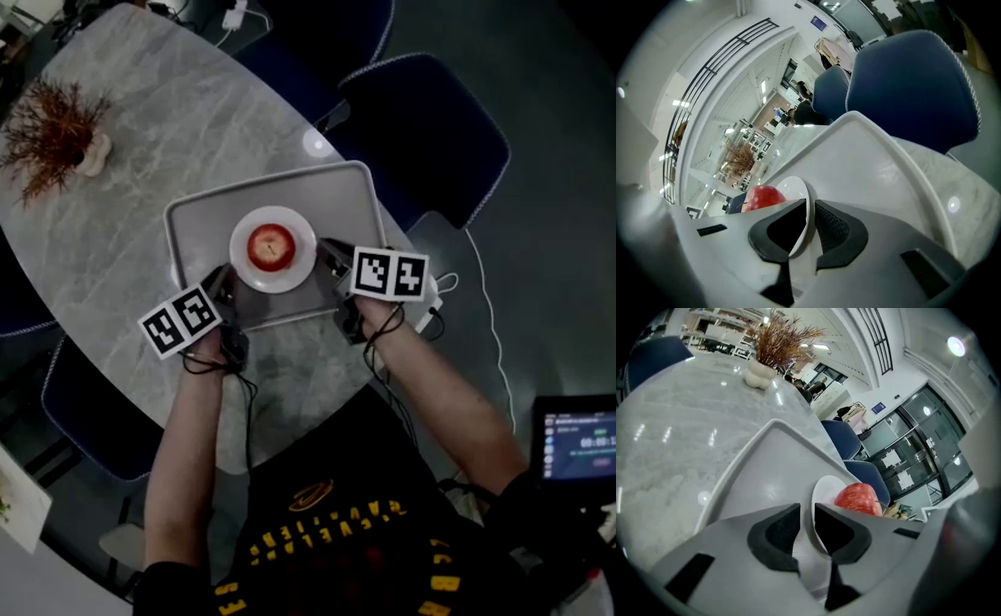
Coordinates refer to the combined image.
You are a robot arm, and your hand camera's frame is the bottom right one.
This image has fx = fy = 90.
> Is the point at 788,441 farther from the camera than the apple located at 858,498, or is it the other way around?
the point at 788,441
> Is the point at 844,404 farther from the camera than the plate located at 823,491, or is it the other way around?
the point at 844,404
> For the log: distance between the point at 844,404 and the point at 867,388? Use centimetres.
~111.0 cm
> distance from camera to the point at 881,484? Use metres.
~0.443 m
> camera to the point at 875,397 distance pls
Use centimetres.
~236.8 cm
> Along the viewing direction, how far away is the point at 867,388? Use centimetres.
~250.7 cm
